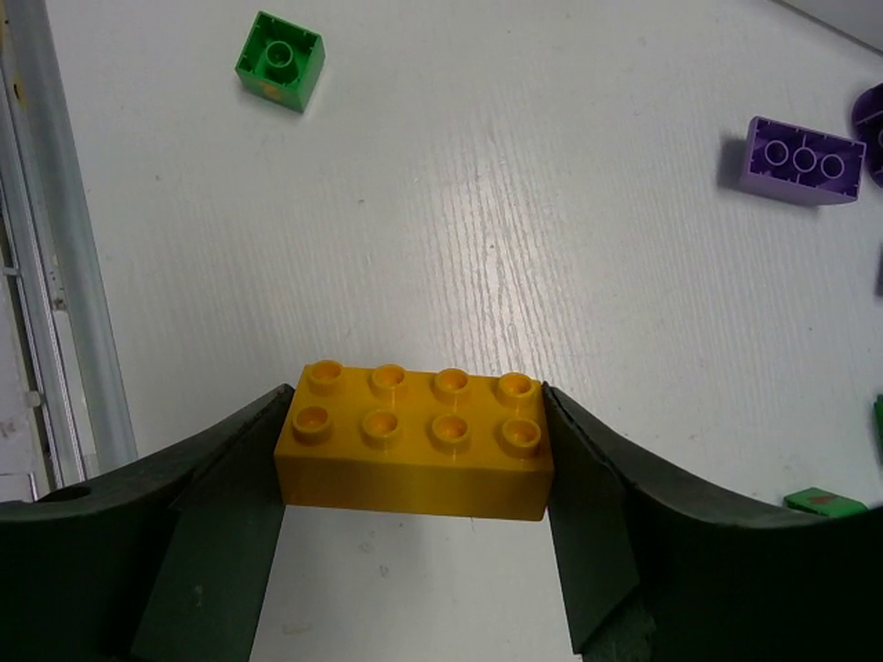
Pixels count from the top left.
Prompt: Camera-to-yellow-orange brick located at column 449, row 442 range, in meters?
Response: 0.120 metres.

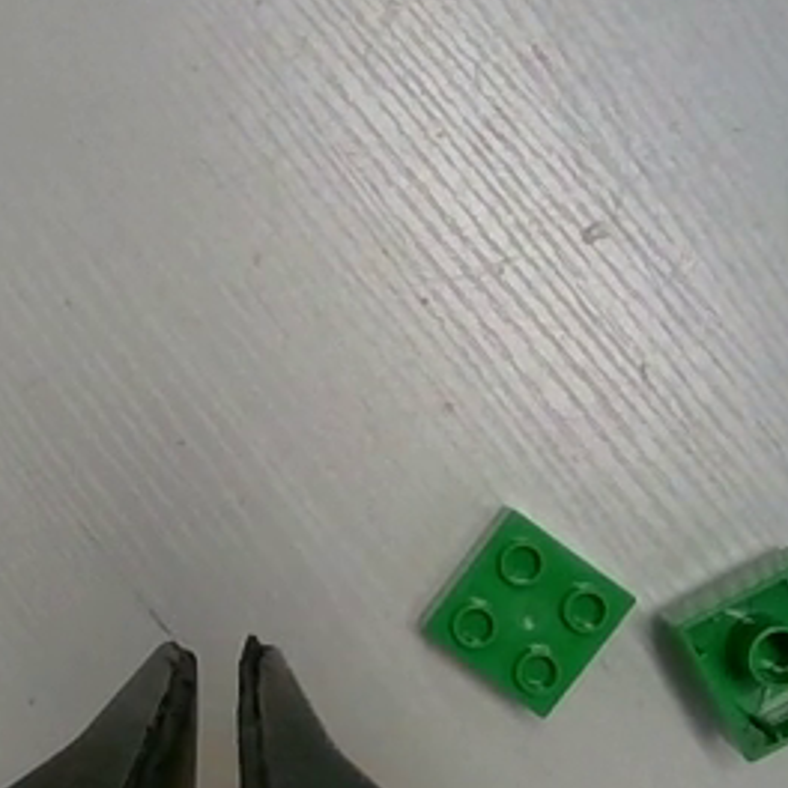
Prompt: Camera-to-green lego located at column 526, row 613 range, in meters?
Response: 0.240 metres.

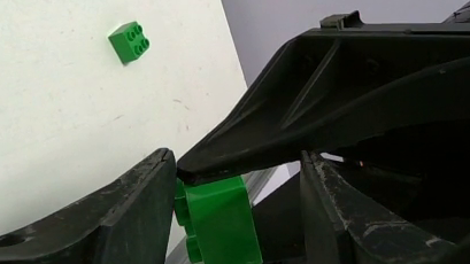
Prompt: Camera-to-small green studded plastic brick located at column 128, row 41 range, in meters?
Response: 0.456 metres.

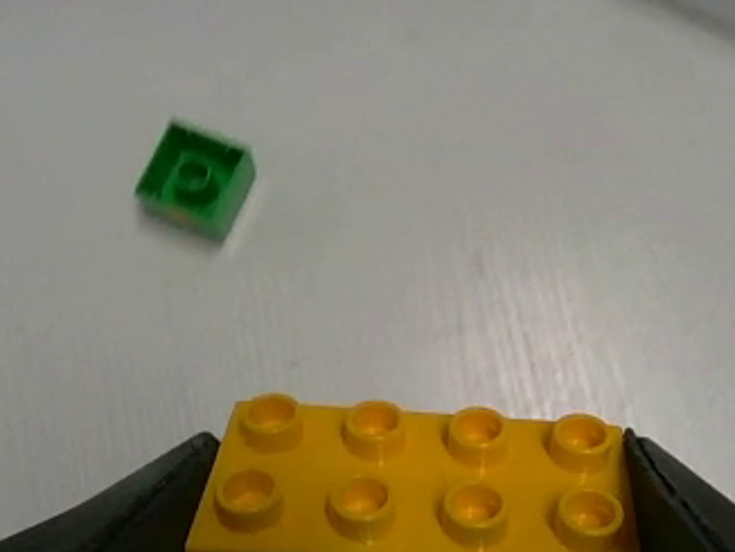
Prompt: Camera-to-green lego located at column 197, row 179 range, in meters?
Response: 0.330 metres.

